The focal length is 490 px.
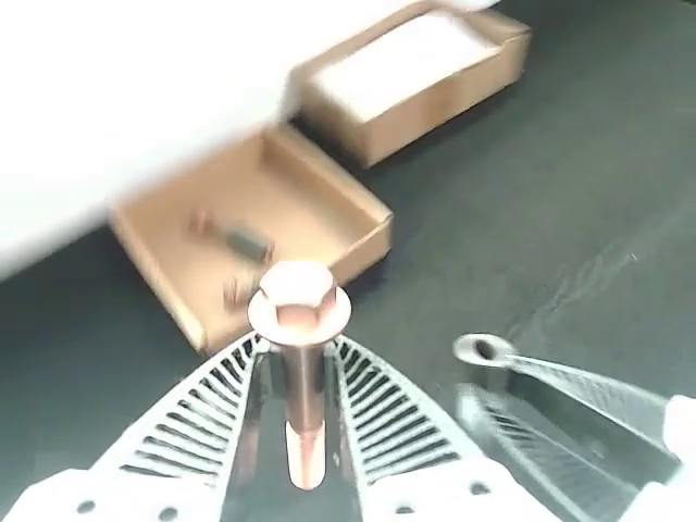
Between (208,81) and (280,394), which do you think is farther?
(208,81)

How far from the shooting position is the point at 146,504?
0.07 metres

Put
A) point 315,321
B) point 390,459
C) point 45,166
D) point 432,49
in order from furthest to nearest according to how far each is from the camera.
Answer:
1. point 432,49
2. point 45,166
3. point 315,321
4. point 390,459

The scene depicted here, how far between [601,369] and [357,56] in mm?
313

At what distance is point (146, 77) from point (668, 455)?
37.4 cm

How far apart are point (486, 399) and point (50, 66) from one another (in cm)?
32.5

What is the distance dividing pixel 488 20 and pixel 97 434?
1.438 ft

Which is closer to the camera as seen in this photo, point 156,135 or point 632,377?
point 632,377

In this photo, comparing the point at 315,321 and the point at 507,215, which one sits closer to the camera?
the point at 315,321

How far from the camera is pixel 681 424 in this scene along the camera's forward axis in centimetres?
15.8

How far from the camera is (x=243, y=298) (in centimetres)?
34.8

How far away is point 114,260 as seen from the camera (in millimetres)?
395

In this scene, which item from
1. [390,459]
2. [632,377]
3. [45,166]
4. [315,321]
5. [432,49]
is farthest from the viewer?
[432,49]

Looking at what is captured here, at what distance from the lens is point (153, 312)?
0.36 meters

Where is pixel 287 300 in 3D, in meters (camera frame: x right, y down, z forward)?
(-0.011, 0.010, 0.107)

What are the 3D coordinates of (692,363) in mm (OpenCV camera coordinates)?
(211, 64, 293)

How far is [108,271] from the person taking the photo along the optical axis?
390 mm

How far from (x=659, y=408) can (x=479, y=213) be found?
9.01 inches

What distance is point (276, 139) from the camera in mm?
388

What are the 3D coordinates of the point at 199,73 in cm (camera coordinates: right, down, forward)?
(-10.9, -14.4, 38.9)

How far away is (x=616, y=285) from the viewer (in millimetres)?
330

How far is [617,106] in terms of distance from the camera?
0.43 m

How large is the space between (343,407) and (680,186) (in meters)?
0.38
